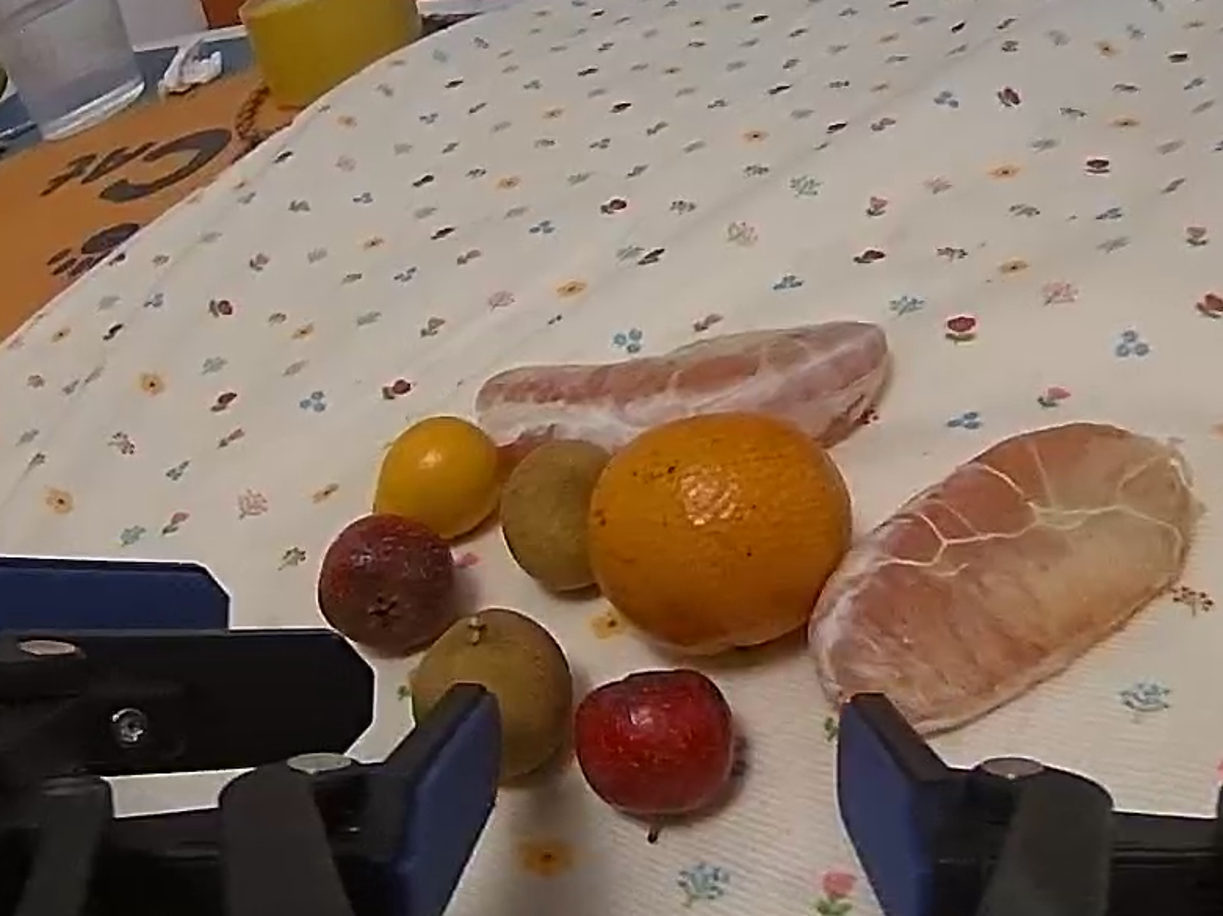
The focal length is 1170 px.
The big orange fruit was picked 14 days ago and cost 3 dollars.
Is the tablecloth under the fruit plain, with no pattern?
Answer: No, it is covered in small printed flowers and leaves.
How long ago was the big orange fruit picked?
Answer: 14 days ago
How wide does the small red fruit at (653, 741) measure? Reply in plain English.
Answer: Looks like 25 mm.
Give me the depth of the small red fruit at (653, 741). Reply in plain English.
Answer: Its depth is about 169 mm.
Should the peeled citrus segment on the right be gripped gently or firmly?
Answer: Gently
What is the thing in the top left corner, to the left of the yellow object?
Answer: A clear plastic container
